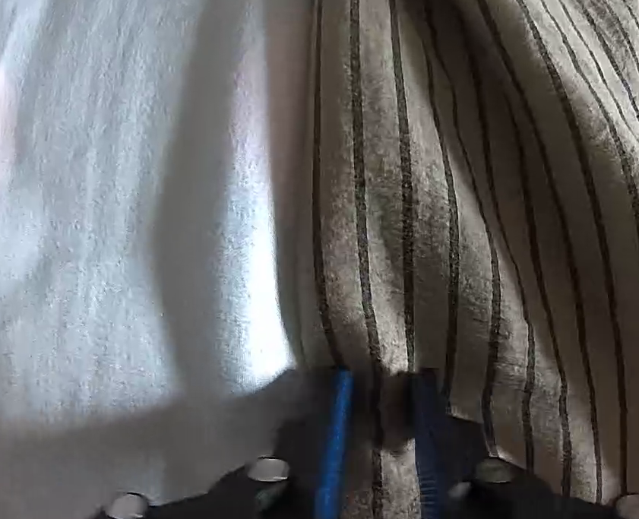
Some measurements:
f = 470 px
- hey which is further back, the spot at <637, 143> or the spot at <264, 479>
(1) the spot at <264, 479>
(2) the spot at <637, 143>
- 2
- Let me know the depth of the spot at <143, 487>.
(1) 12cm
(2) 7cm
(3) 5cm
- 1
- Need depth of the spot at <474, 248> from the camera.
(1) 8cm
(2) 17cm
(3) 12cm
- 3
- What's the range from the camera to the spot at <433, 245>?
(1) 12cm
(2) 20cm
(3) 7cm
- 1
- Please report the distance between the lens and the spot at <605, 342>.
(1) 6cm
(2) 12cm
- 2
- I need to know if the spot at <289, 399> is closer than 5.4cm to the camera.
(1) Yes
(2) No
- 2
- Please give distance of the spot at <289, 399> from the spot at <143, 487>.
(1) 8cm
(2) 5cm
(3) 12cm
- 2
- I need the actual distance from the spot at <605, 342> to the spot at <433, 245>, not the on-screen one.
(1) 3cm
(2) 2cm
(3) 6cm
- 3
